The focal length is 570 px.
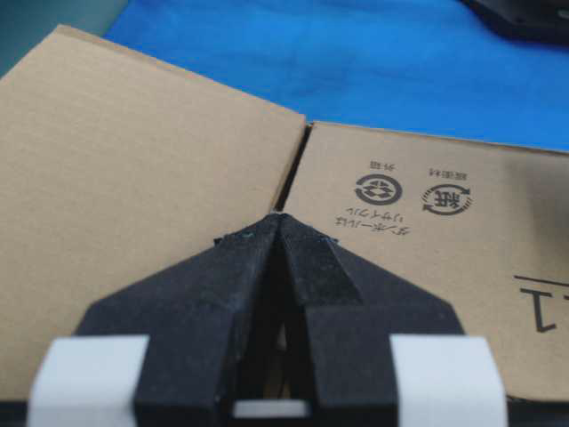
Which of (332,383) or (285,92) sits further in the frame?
(285,92)

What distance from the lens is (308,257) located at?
0.11 metres

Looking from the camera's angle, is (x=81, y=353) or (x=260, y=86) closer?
(x=81, y=353)

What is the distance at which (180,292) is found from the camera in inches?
3.30

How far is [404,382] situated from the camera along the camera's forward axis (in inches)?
2.55

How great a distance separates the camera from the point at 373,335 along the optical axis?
2.82 inches

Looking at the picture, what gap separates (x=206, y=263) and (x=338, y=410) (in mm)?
46

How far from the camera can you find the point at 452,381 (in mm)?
65

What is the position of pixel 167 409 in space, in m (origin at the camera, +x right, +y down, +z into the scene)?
(-0.012, 0.022, 0.062)

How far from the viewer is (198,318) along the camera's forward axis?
7.3 cm

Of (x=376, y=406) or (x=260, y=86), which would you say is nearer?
(x=376, y=406)

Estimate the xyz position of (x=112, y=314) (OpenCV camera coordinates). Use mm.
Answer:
(-21, 14, 74)

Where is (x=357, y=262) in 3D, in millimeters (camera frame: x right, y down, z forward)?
(15, 10, 103)

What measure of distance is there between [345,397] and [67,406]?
0.03 metres

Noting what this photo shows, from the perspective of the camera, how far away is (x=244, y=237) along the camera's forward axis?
4.90 inches

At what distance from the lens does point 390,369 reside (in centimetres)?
6.6

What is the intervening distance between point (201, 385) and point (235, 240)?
0.194ft

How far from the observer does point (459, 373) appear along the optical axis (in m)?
0.07

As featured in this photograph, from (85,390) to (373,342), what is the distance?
0.04 meters

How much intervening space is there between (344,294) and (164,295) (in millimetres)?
27
